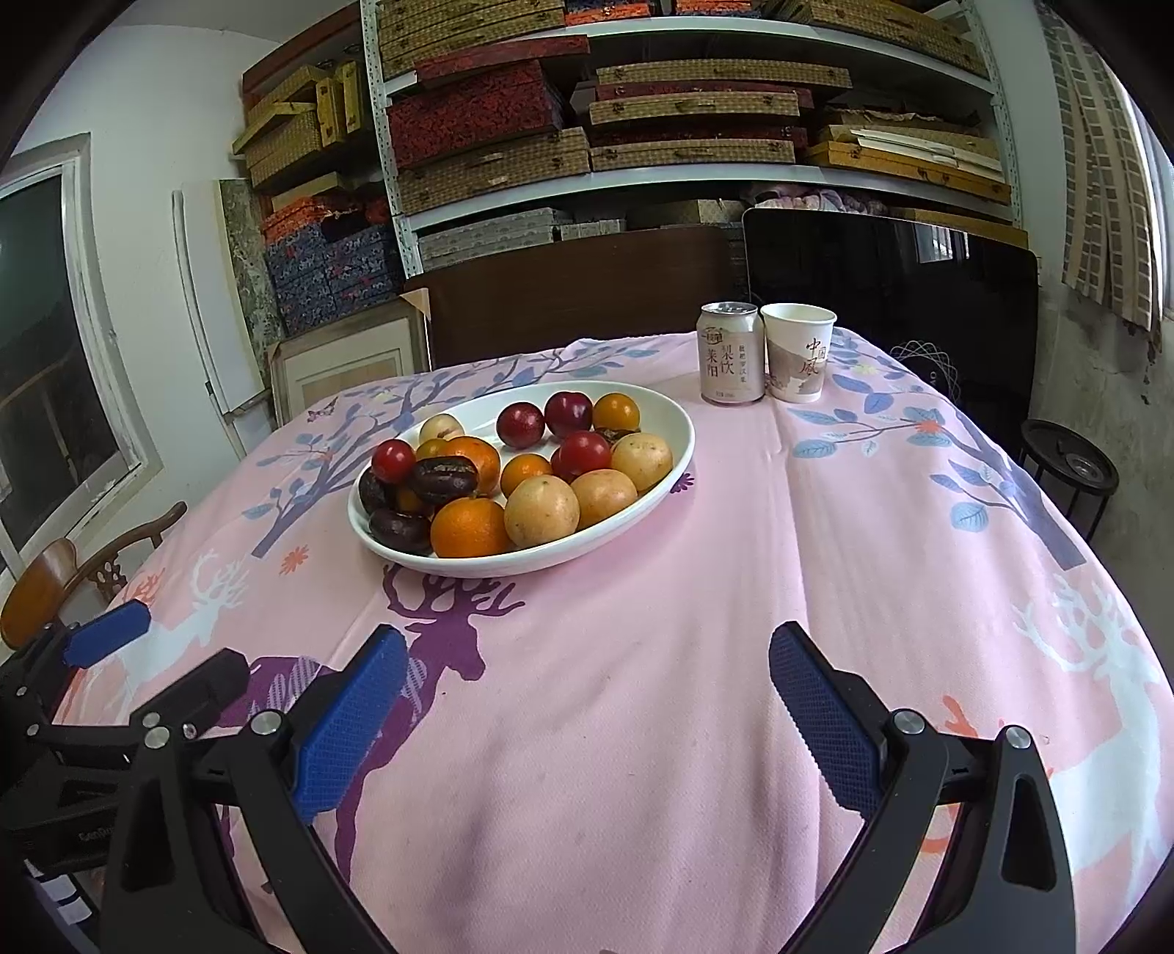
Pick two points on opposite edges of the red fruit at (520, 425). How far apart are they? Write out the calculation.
Real span ≈ 3.9 cm
Edges: (499, 436), (542, 415)
Span in pixels = √((542 − 499)² + (436 − 415)²) = 48 px
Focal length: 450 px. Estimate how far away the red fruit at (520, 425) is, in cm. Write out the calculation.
Depth = focal length × real span ÷ span in pixels = 450 × 3.9 ÷ 48 = 36.6 cm
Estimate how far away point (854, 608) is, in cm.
19.3
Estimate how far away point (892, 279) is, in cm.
84.9
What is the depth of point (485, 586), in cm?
25.7
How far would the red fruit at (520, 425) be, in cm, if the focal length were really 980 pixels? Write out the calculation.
Depth = focal length × real span ÷ span in pixels = 980 × 3.9 ÷ 48 = 79.6 cm
